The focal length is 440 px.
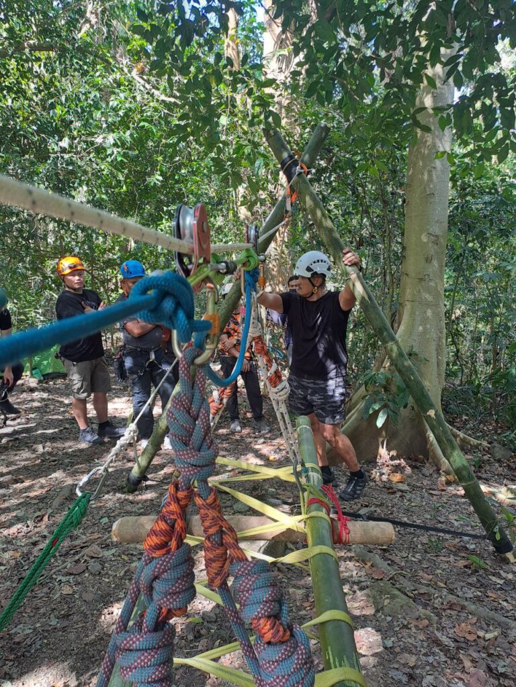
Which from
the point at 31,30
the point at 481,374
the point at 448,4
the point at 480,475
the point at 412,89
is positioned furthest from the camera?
the point at 481,374

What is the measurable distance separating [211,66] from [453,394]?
436 cm

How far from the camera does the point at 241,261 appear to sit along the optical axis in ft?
5.99

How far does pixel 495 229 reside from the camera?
510 centimetres

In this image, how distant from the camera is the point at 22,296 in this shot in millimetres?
8297

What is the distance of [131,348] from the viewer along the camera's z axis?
3.96m

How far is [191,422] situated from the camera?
804mm

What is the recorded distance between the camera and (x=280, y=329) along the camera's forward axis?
5078 millimetres

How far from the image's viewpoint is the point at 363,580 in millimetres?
2475

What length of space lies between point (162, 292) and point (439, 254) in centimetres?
379

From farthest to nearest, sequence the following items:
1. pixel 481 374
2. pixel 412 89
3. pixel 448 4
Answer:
pixel 481 374, pixel 412 89, pixel 448 4

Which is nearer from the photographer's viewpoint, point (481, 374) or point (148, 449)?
point (148, 449)

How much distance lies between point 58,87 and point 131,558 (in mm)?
5768

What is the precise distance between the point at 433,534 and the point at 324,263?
2.00m

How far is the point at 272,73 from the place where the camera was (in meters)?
5.22

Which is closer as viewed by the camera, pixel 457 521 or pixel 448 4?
pixel 448 4

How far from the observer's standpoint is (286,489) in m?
3.53

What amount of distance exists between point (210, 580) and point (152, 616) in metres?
0.12

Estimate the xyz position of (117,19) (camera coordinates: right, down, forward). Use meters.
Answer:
(-2.13, -4.91, 6.68)

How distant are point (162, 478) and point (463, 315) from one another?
4.57 metres

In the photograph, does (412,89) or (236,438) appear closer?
(412,89)

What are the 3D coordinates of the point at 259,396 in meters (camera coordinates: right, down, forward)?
(0.01, 0.60, 4.99)

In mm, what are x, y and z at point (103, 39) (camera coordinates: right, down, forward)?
(-2442, -4805, 6953)
